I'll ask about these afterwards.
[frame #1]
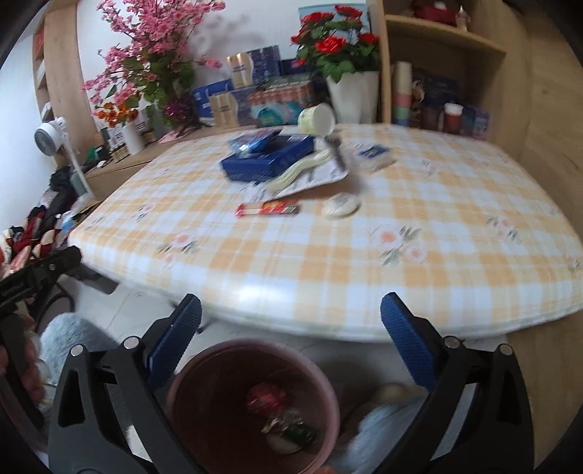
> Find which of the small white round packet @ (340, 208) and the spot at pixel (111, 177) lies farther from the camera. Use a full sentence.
Between the small white round packet @ (340, 208) and the spot at pixel (111, 177), the one lying at greater depth is the spot at pixel (111, 177).
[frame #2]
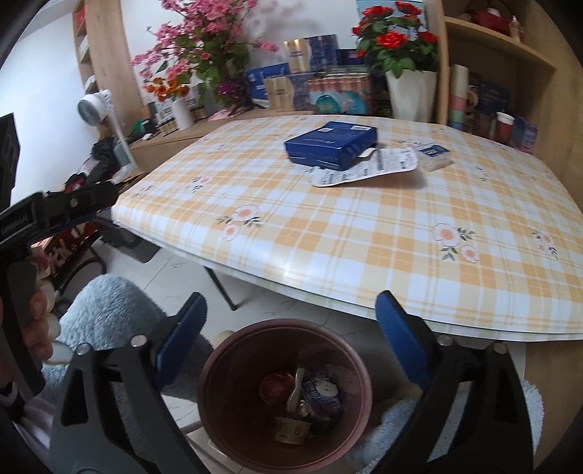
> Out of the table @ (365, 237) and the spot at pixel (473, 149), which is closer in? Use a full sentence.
Depth-wise, of the table @ (365, 237) and the spot at pixel (473, 149), the nearer is the table @ (365, 237).
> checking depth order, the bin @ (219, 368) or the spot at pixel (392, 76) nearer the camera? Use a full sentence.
Of the two, the bin @ (219, 368) and the spot at pixel (392, 76), the one nearest the camera is the bin @ (219, 368).
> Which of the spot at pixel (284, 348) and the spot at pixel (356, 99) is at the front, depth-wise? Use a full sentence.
In the comparison between the spot at pixel (284, 348) and the spot at pixel (356, 99), the closer to the camera is the spot at pixel (284, 348).
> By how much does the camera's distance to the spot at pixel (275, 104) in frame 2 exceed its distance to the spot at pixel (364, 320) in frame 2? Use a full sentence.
The front-to-back separation from the spot at pixel (364, 320) in frame 2 back to the spot at pixel (275, 104) in frame 2 is 251 millimeters.
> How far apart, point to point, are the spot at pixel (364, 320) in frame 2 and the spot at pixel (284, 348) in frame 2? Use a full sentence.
The actual distance between the spot at pixel (364, 320) in frame 2 and the spot at pixel (284, 348) in frame 2 is close to 351 millimeters.
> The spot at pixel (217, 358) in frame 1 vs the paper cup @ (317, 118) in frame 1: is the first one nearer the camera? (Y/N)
Y.
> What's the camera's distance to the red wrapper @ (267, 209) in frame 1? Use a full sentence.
The red wrapper @ (267, 209) in frame 1 appears at a camera distance of 298 millimeters.
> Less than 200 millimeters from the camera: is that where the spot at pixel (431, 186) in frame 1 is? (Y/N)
N.
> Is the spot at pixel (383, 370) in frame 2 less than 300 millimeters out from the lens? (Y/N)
N.
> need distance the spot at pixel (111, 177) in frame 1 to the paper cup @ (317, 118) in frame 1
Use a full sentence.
A string stretched from the spot at pixel (111, 177) in frame 1 to the paper cup @ (317, 118) in frame 1 would measure 1312 millimeters.
